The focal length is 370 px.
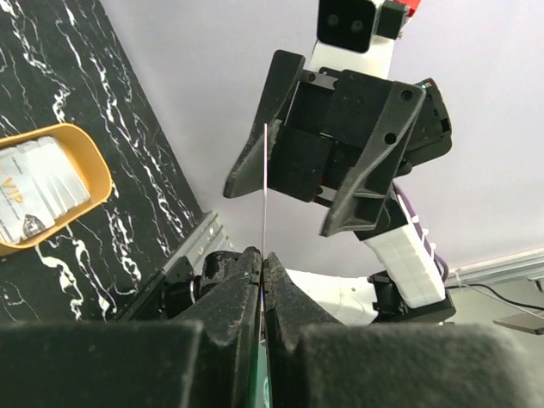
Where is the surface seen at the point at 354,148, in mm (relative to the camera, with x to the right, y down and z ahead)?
(59, -40, 270)

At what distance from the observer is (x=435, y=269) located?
0.490 metres

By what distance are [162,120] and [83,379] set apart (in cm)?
76.1

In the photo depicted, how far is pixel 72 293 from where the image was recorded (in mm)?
421

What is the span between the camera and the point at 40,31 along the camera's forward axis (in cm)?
50.0

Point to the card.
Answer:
(264,187)

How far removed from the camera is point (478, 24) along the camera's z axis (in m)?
0.597

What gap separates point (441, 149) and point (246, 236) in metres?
0.557

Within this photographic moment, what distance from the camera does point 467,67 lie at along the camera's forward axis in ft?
2.058

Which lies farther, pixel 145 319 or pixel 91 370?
pixel 145 319

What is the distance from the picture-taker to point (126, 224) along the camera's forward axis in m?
0.549

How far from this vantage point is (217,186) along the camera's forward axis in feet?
2.635

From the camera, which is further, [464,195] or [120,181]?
[464,195]

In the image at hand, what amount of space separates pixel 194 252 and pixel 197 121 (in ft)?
0.864

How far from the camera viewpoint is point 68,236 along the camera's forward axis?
1.446 ft

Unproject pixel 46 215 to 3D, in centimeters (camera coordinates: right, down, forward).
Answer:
(-24.4, 1.3, 39.4)

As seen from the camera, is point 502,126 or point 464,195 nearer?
point 502,126

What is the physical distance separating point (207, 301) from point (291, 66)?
0.696 ft
